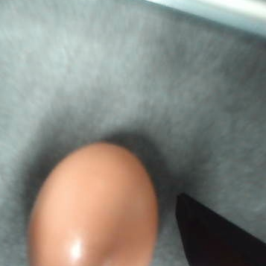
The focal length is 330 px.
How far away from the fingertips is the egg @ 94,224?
17 mm
